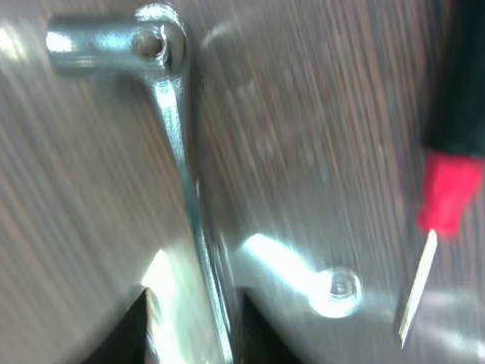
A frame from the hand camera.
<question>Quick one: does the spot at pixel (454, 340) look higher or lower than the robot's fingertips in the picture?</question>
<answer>lower</answer>
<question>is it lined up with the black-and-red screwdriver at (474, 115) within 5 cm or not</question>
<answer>no</answer>
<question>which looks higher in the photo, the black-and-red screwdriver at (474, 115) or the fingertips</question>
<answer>the black-and-red screwdriver at (474, 115)</answer>
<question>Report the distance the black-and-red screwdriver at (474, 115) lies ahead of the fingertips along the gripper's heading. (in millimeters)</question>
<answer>5 mm</answer>
